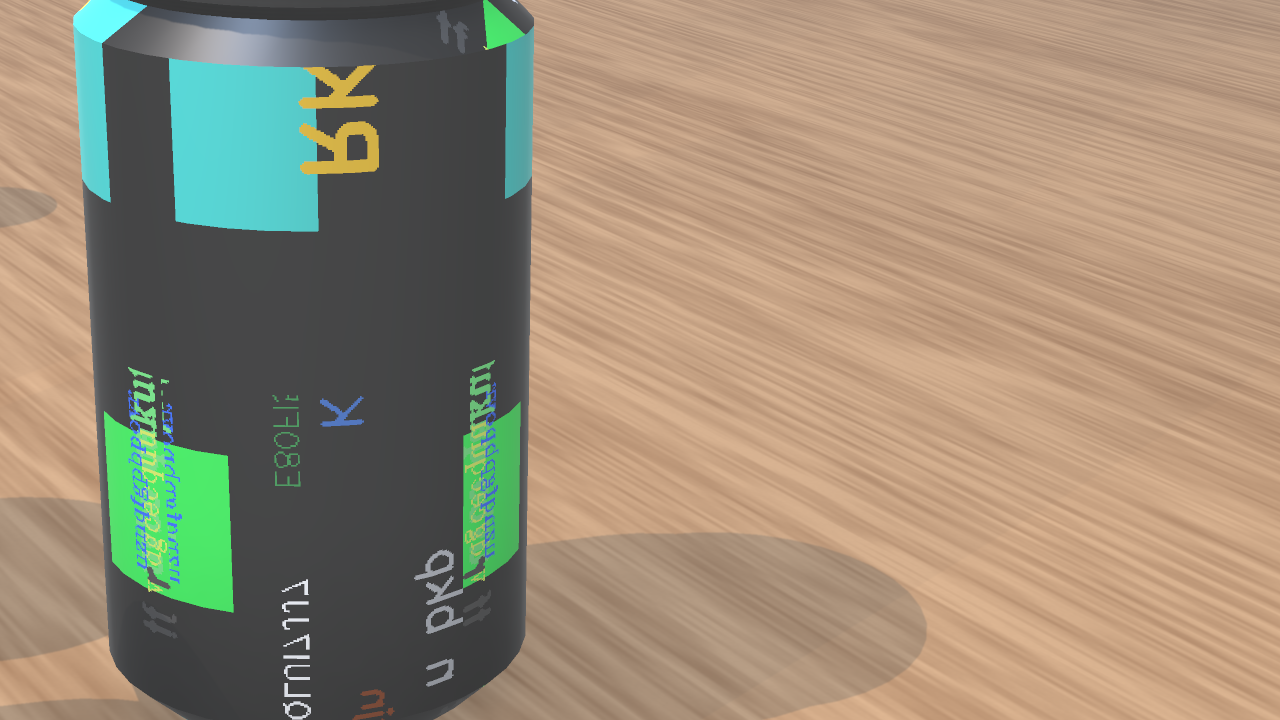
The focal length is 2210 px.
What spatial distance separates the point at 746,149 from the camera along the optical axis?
64.2 centimetres

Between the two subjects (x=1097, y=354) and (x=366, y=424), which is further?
(x=1097, y=354)

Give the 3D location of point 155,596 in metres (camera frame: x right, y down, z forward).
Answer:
(-0.068, 0.033, 0.310)

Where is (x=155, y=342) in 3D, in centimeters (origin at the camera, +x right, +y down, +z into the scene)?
(-6.5, -0.2, 29.5)

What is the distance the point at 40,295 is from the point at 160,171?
0.227 metres

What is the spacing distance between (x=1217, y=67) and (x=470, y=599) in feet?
1.718

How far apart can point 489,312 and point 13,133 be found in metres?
0.371

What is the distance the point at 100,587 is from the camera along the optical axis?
1.189 ft

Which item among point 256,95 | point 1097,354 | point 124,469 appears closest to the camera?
point 256,95

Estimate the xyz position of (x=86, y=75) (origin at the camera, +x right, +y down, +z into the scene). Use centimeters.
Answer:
(-7.3, -3.8, 29.3)

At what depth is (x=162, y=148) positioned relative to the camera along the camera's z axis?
28.4 cm

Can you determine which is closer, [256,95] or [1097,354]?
[256,95]

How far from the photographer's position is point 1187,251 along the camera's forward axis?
22.04 inches

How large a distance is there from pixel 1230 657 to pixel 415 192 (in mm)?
155

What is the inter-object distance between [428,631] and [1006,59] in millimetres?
506

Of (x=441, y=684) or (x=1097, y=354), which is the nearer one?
(x=441, y=684)

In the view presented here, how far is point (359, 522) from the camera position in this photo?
0.985 feet

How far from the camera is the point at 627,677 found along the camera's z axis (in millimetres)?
339

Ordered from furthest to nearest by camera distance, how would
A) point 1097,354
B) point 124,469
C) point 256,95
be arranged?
point 1097,354, point 124,469, point 256,95

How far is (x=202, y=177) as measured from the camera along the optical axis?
28.3 centimetres

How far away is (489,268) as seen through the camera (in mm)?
301

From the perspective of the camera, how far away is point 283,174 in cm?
28.2
